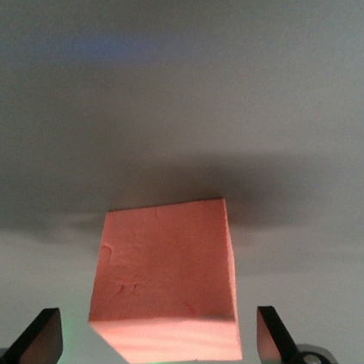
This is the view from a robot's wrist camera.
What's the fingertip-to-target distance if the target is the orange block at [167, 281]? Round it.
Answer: 4 centimeters
